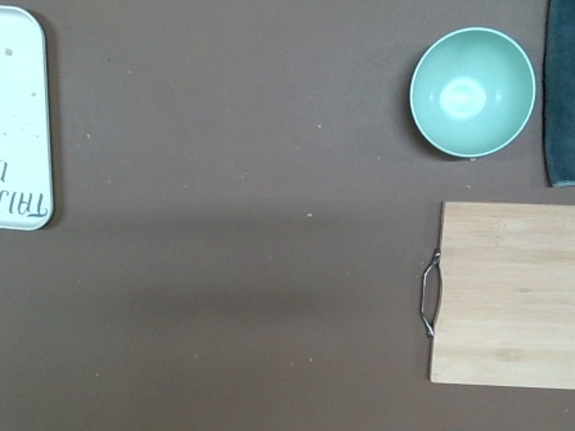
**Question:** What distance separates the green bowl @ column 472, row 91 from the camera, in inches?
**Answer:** 22.6

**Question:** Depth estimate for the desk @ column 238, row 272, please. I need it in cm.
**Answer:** 64.3

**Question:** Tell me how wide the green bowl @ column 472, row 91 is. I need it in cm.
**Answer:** 13.3

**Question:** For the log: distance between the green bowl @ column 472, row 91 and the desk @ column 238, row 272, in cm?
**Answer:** 35.9

